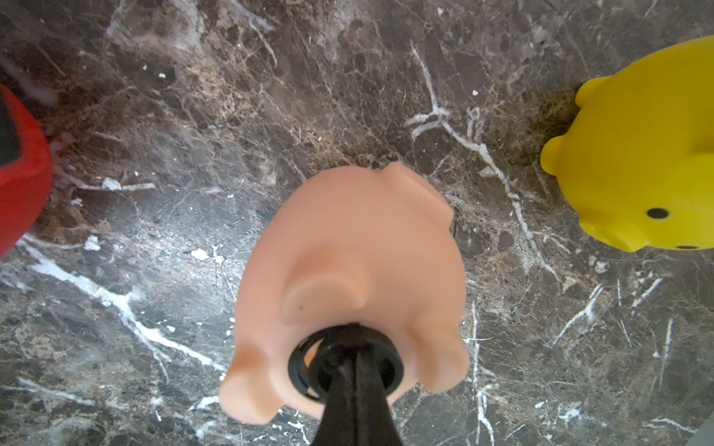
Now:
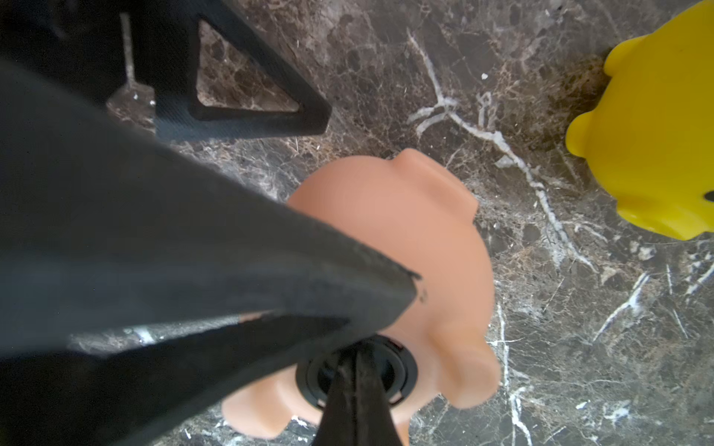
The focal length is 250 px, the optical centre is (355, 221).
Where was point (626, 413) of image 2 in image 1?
[577, 413]
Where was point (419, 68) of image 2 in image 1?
[419, 77]
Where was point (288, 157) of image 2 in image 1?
[290, 144]
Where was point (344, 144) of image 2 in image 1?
[344, 138]
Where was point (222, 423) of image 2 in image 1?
[196, 406]
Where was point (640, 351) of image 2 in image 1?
[592, 356]
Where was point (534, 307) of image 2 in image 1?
[504, 308]
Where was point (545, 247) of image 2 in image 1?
[517, 253]
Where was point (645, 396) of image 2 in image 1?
[594, 398]
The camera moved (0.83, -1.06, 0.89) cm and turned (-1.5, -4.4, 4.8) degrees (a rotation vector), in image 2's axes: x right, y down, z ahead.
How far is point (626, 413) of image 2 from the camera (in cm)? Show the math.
Match in image 1: (577, 413)
Lens distortion: small, but non-square pixels can throw off triangulation
Depth by eye ≈ 25.1 cm
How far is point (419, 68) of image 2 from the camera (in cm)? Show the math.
Match in image 1: (419, 77)
Lens distortion: small, but non-square pixels can throw off triangulation
Depth by eye ≈ 15.7 cm
